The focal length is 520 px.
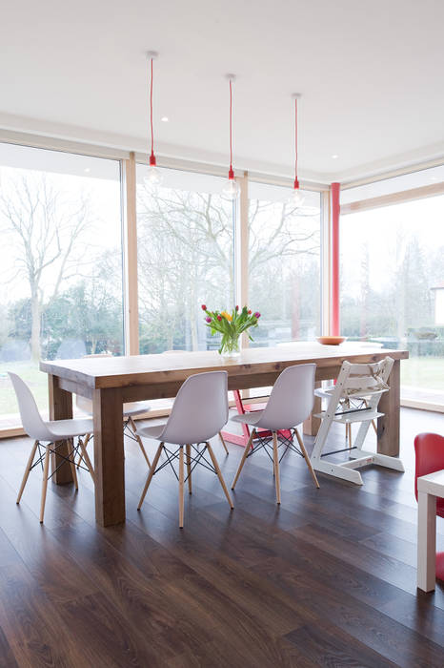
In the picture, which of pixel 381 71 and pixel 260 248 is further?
pixel 260 248

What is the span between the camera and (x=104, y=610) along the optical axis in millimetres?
1976

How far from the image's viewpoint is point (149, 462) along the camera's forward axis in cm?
373

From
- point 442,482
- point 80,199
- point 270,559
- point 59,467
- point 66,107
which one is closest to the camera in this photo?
point 442,482

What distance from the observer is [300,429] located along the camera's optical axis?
16.1 feet

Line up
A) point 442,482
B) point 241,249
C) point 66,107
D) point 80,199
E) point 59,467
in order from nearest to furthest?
point 442,482 → point 59,467 → point 66,107 → point 80,199 → point 241,249

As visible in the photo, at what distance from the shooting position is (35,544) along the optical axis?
2539 mm

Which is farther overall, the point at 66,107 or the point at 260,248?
the point at 260,248

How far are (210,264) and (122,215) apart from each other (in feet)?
3.81

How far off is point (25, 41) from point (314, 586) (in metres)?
3.51

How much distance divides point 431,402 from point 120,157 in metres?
4.30

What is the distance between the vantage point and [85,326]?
516cm

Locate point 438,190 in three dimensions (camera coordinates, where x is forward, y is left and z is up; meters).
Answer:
(5.79, -2.42, 1.60)

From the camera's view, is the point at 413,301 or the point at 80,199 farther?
the point at 413,301

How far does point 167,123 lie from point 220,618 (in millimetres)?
4161

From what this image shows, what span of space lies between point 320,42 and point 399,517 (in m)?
2.95

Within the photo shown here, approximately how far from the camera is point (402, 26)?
316 centimetres

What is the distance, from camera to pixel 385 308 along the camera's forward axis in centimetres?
643

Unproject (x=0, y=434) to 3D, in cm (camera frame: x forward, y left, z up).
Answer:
(467, 200, -91)

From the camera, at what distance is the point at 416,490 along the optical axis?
2.13 metres

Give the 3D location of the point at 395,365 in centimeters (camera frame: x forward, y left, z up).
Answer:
(410, -138, -25)

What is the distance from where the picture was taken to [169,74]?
3758 mm

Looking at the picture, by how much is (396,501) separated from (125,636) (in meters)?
1.86
